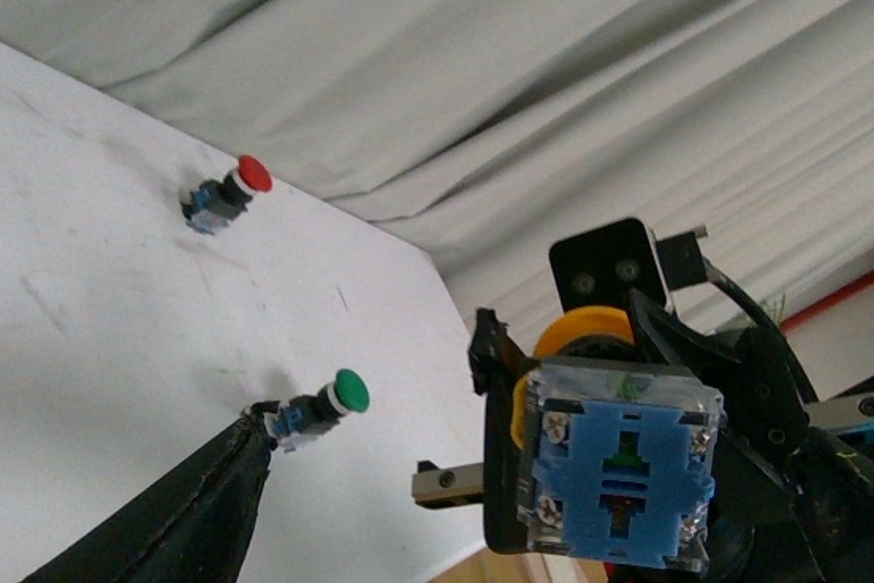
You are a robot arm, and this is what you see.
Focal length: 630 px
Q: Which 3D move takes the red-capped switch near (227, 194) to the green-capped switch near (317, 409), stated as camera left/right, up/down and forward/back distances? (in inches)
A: right by 3.6 in, down by 6.9 in and back by 2.1 in
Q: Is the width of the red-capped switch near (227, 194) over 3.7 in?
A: no
